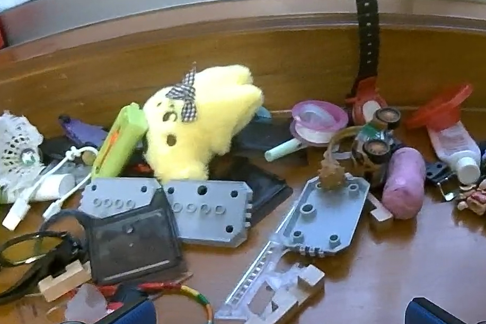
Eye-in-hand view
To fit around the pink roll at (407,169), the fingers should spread 1.0 in.
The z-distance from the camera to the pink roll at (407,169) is 10.2 in.
